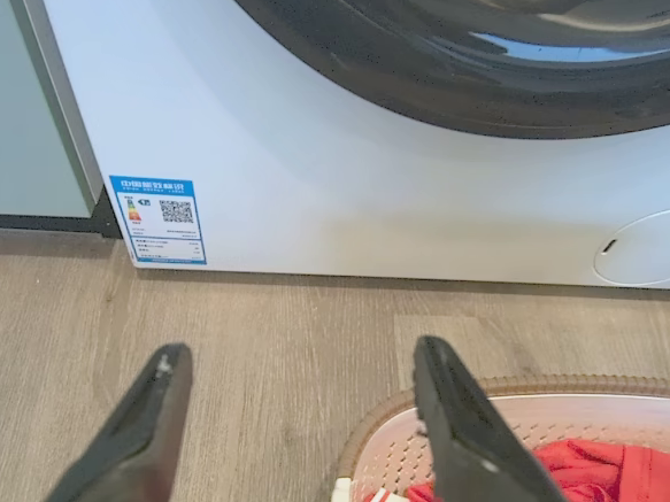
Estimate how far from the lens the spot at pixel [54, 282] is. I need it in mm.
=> 569
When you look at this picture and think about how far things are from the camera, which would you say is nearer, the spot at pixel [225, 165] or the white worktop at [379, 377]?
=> Not visible
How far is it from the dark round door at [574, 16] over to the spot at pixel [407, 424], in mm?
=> 264
